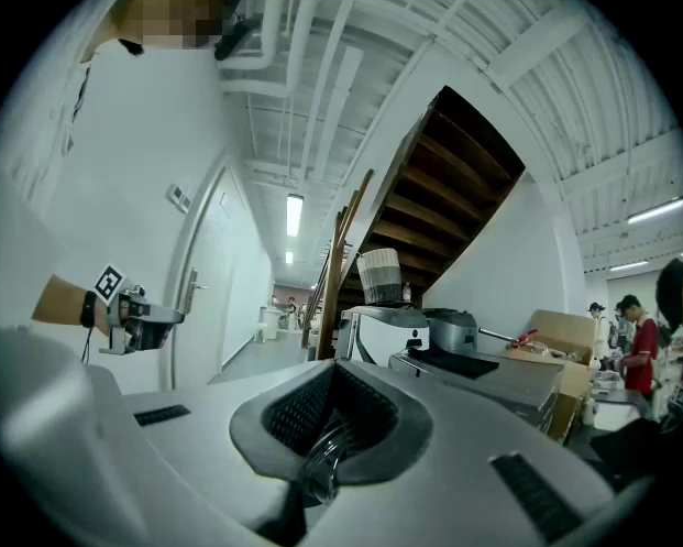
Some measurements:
Question: I want the depth gap: how far behind the point at x=349, y=314 is the point at x=230, y=263? Answer in feet. Return JSON.
Answer: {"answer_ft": 1.1}

Question: The point at x=404, y=324 is how far from the point at x=224, y=256? Answer in feet. Return JSON.
Answer: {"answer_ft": 5.7}

Question: What's the depth to the point at x=224, y=256? Answer in feet. Return JSON.
Answer: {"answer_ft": 4.9}

Question: Is it the point at x=199, y=346 or the point at x=273, y=320 that's closer to the camera? Return JSON.
Answer: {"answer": "point at x=199, y=346"}

